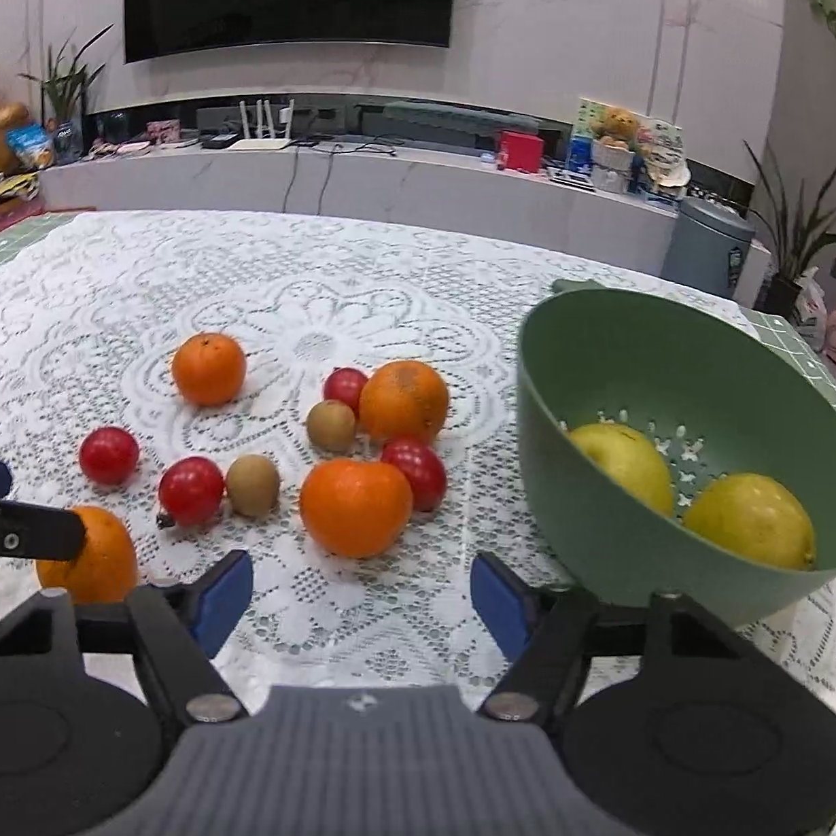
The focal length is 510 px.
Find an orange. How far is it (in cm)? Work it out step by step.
Position in the image: (355, 505)
Endpoints: (299, 503), (410, 514)
Size in pixels = √((410 - 299)² + (514 - 503)²) = 112 px
True size ≈ 4.5 cm
Depth = focal length × true size / size in pixels = 510 × 4.5 / 112 = 20.5 cm
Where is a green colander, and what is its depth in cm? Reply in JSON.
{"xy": [717, 401], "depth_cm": 26.0}
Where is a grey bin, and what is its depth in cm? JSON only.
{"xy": [709, 244], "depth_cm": 110.6}
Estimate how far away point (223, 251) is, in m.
0.48
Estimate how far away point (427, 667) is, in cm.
18.1
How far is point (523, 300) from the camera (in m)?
0.42
